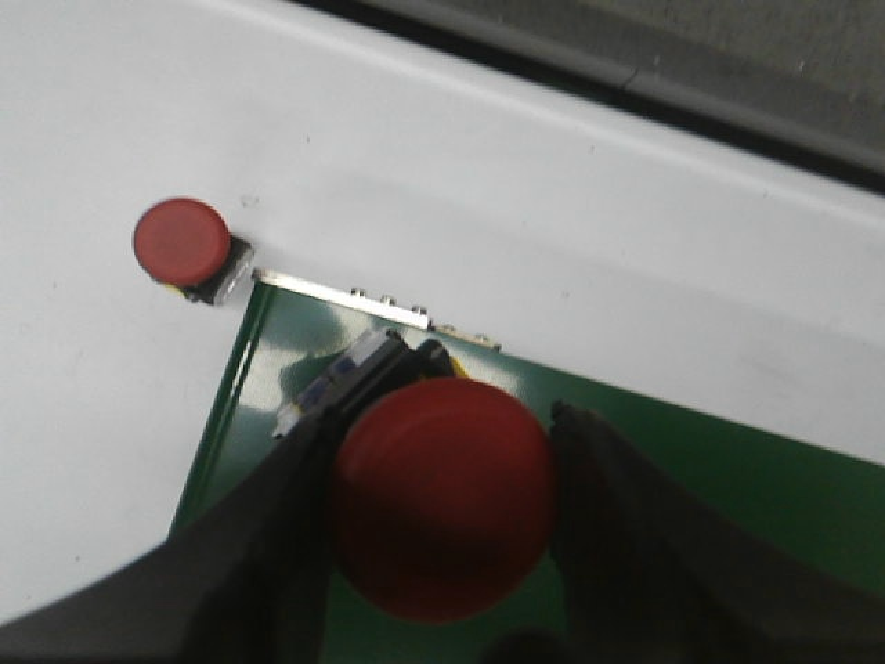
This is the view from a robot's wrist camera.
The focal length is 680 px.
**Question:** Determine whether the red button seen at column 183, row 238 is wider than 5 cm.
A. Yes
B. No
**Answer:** B.

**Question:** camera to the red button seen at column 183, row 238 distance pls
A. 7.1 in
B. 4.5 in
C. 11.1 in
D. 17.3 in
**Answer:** C.

